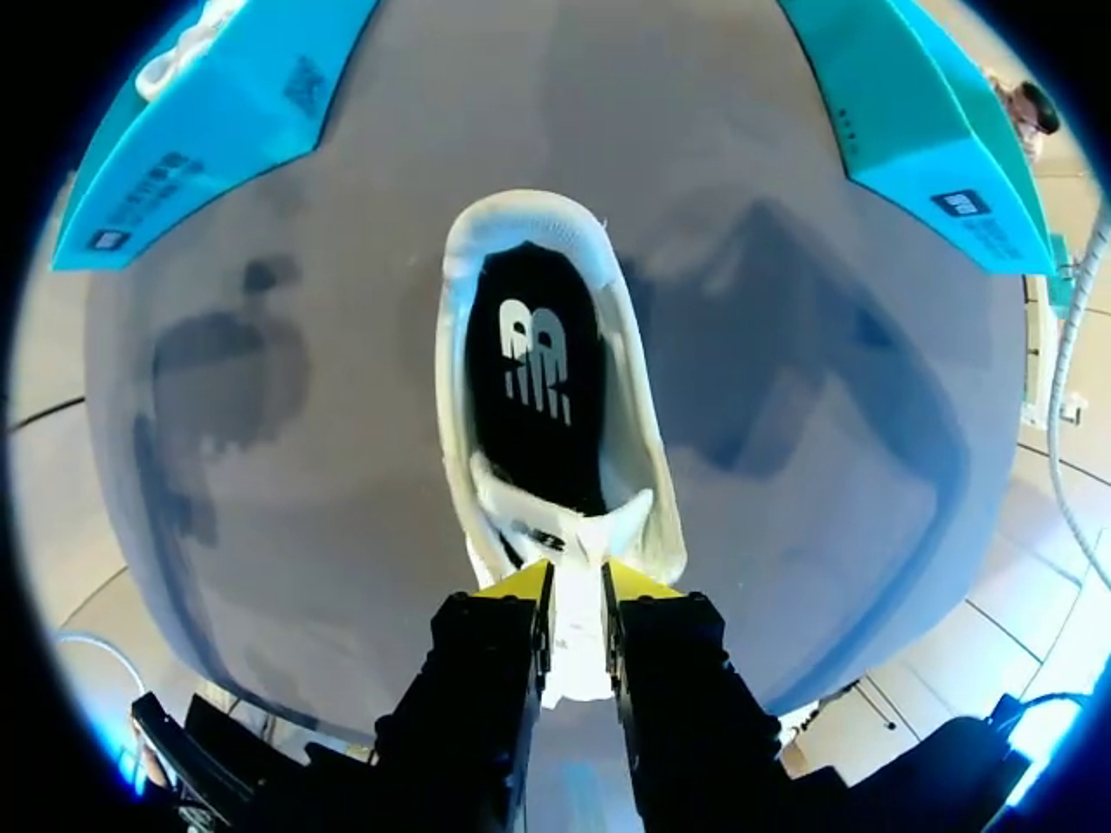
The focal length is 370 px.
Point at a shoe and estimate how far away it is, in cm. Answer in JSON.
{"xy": [545, 415], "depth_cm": 16.8}
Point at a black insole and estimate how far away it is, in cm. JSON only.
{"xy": [533, 342], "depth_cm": 15.8}
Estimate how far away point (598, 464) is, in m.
0.175
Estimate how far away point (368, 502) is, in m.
0.209
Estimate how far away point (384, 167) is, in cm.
16.2
